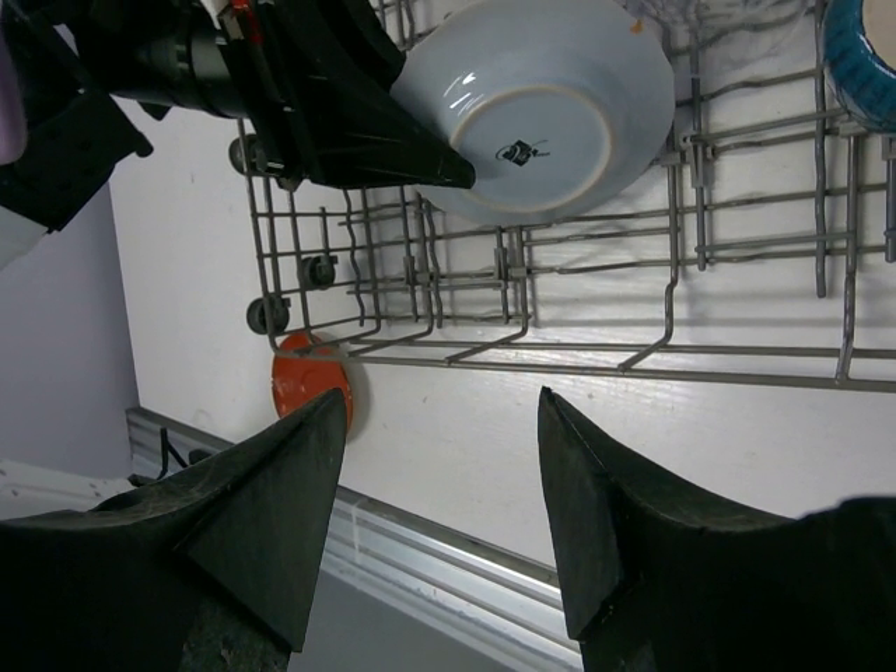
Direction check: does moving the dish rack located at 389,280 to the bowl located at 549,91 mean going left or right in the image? right
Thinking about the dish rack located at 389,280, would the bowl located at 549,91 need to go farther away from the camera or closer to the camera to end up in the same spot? farther
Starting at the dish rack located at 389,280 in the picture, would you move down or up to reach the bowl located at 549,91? up
